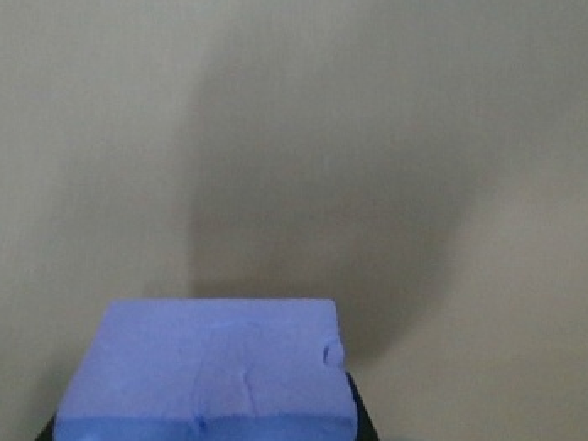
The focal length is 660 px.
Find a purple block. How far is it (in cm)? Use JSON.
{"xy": [205, 436], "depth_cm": 11.6}
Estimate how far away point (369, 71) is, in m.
0.20
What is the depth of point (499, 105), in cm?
20.4
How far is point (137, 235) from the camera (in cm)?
21.0
